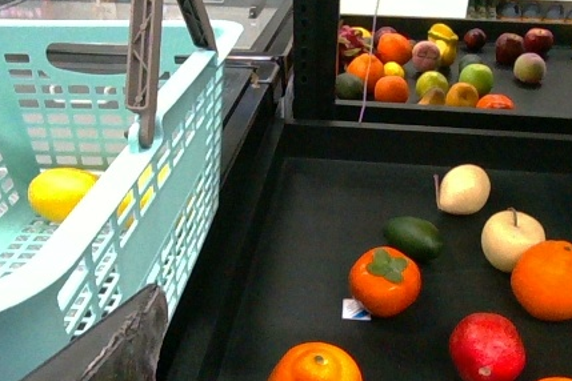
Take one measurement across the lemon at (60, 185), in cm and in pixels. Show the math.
True span ≈ 5.9 cm
Edges: (36, 213), (76, 168)
Span in the image = √((76 − 36)² + (213 − 168)²) = 60 px
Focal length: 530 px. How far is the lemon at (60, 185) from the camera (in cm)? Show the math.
Depth = focal length × true span ÷ span in the image = 530 × 5.9 ÷ 60 = 52.1 cm
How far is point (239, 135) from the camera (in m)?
0.75
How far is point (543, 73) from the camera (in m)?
1.36
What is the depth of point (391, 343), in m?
0.62
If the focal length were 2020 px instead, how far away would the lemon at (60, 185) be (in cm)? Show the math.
Depth = focal length × true span ÷ span in the image = 2020 × 5.9 ÷ 60 = 198.6 cm
